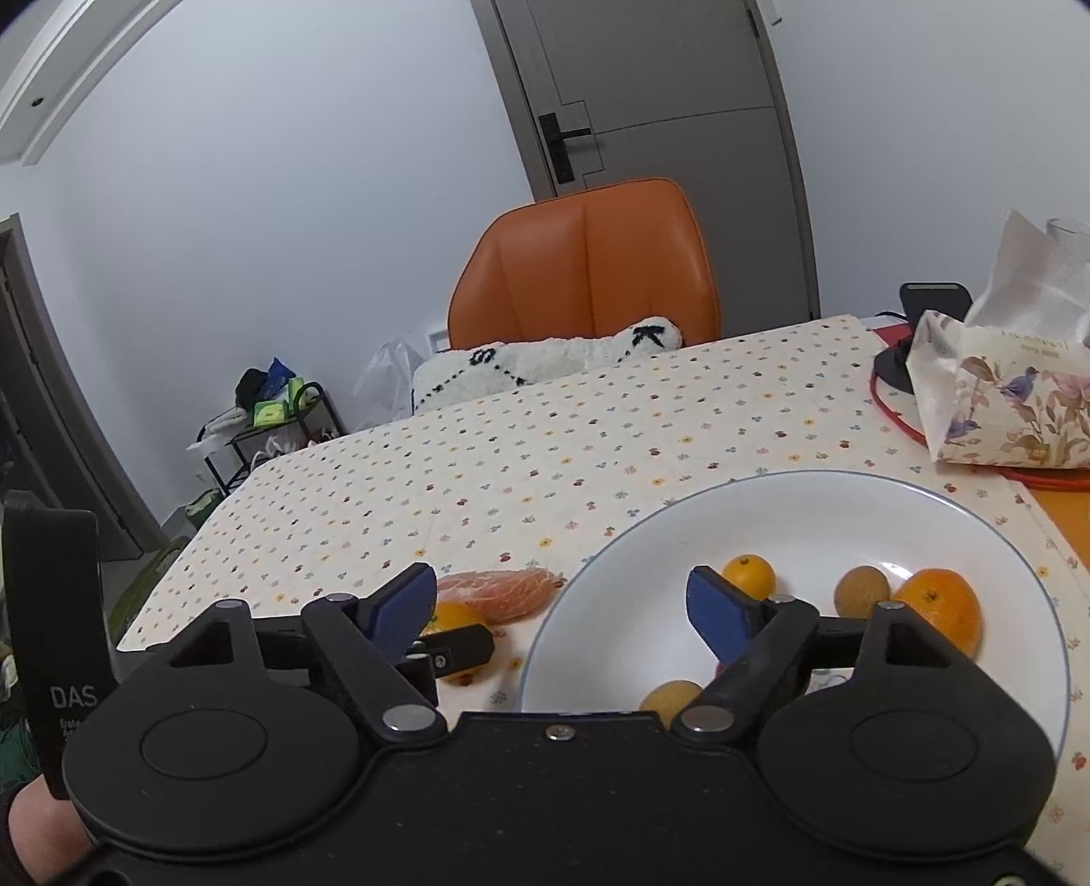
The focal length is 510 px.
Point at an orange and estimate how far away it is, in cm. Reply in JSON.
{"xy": [940, 595], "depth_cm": 14.1}
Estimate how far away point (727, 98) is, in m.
1.276
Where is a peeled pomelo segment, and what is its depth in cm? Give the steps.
Position in the image: (505, 595)
Edges: (499, 570), (502, 622)
Apparent span = sqrt((502 - 499)^2 + (622 - 570)^2) = 52 px
Actual span: about 2.7 cm
Distance = focal length * actual span / apparent span = 510 * 2.7 / 52 = 26.5 cm
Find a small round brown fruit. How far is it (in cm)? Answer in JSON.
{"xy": [864, 585], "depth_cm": 17.5}
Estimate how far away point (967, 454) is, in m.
0.214
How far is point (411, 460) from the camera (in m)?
0.449
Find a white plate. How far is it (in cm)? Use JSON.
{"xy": [618, 635], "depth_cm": 20.6}
